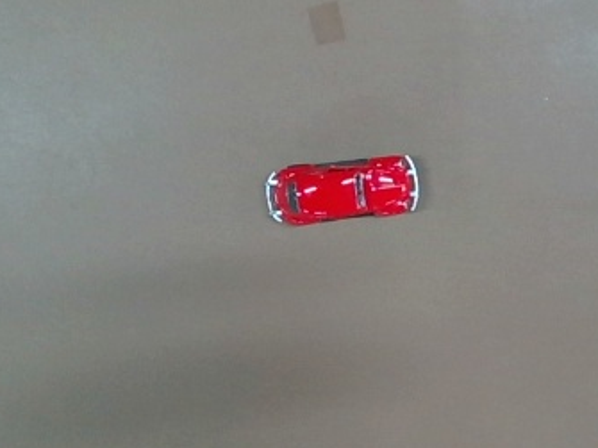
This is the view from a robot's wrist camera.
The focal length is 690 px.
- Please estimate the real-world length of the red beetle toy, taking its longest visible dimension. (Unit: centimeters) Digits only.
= 12.0
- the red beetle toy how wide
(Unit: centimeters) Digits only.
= 4.2
